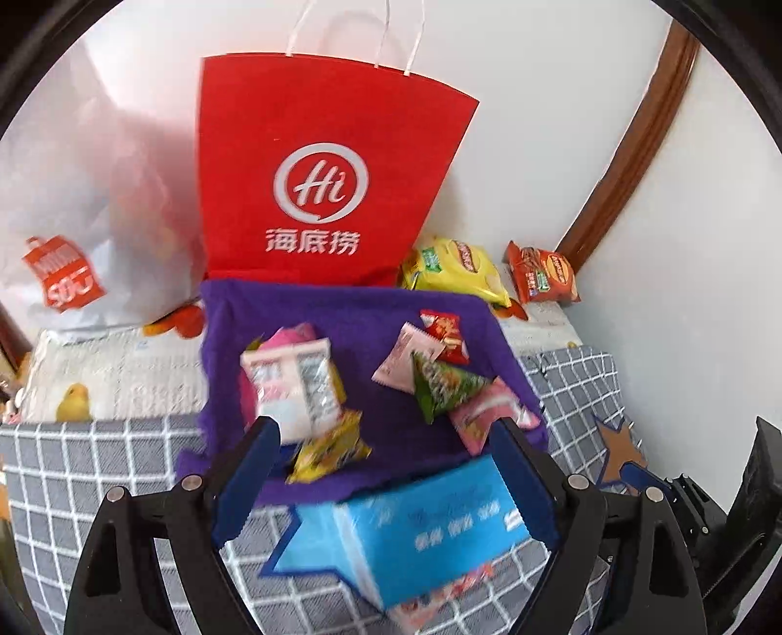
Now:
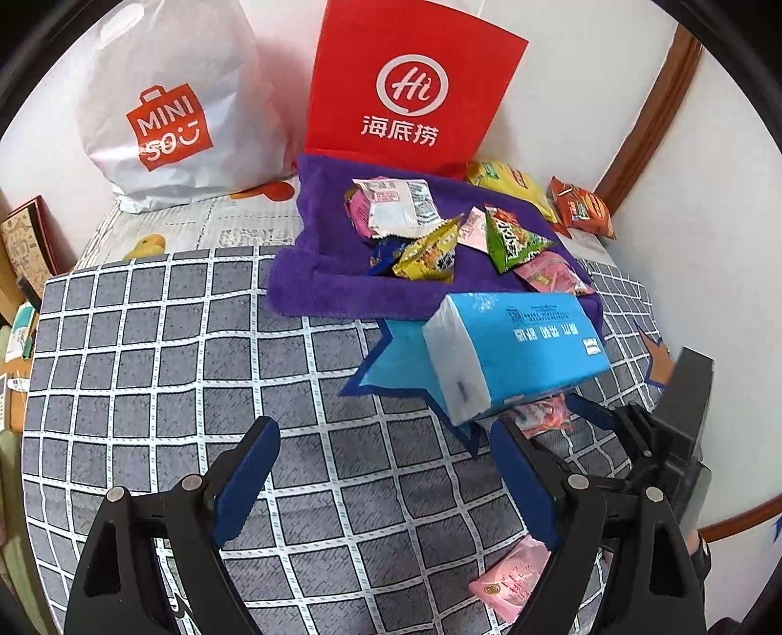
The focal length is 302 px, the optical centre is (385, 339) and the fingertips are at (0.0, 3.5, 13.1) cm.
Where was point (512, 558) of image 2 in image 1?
out of view
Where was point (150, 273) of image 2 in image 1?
[80, 446]
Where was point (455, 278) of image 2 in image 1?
[370, 447]
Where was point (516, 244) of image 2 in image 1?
[445, 392]
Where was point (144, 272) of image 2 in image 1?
[75, 444]
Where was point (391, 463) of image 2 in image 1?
[307, 629]
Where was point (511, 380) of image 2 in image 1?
[406, 588]
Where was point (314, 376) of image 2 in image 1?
[234, 562]
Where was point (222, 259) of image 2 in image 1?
[136, 435]
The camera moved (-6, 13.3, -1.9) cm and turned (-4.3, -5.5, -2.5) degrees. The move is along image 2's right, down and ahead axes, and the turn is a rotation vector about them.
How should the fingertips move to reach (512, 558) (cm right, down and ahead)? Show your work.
In image 1: out of view, so can't triangulate
Depth by eye ≈ 15.6 cm
Right of the camera ≈ 8.9 cm
Down from the camera ≈ 15.4 cm
From the fingertips = (right, down, depth) − fingertips = (8.9, 15.4, 15.6) − (0.0, 3.5, 13.1) = (8.9, 11.9, 2.5) cm
Between the fingers? no
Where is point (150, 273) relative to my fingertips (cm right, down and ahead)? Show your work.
In image 1: (80, 446)
Lens distortion: too large to triangulate
Depth by eye ≈ 20.6 cm
Right of the camera ≈ -21.2 cm
Down from the camera ≈ -6.0 cm
From the fingertips = (right, down, depth) − fingertips = (-21.2, -6.0, 20.6) − (0.0, 3.5, 13.1) = (-21.2, -9.5, 7.5) cm
Between the fingers? no
